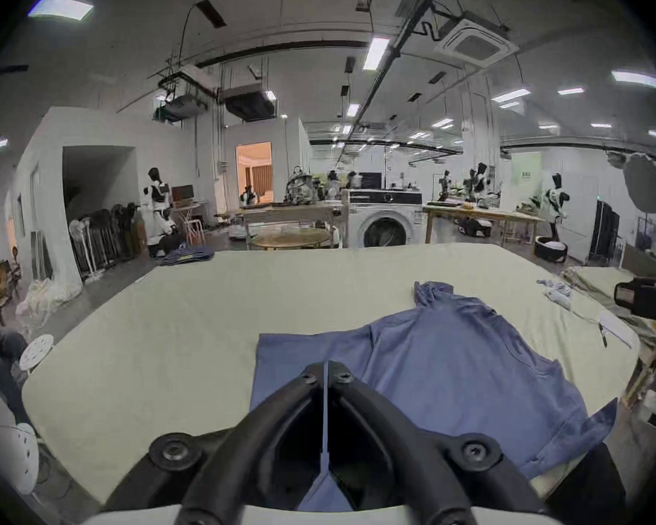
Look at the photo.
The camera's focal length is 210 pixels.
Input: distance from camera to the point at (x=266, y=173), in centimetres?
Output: 613.6 centimetres or so.
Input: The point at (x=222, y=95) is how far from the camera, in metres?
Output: About 3.764 metres.
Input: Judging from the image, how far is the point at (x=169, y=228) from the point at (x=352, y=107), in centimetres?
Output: About 626.1 centimetres, straight-line.
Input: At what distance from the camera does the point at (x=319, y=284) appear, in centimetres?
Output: Approximately 69.8 centimetres.
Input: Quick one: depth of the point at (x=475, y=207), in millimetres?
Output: 1744 millimetres, roughly.
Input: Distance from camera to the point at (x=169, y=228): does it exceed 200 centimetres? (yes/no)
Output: Yes
